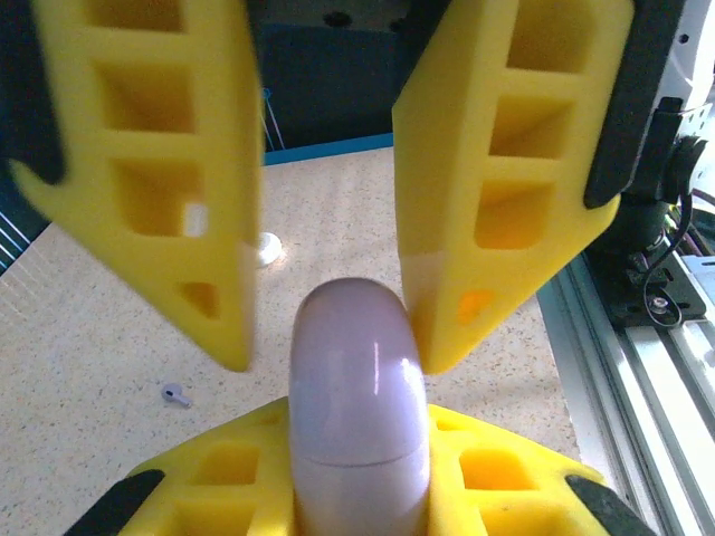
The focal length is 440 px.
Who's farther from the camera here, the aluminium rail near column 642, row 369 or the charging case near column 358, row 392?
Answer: aluminium rail
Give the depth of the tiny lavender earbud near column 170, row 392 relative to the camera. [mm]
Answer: 391
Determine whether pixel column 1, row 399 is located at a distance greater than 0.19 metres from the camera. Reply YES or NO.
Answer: YES
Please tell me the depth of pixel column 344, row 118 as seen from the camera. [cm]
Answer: 69
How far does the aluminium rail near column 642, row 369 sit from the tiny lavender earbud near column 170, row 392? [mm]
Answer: 392
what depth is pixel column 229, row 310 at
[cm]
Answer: 6
